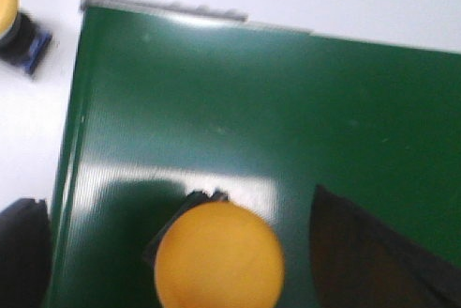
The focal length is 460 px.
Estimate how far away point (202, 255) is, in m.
0.136
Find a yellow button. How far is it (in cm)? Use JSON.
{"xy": [220, 256], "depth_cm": 13.6}
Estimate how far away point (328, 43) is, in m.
0.225
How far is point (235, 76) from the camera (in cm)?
22.1
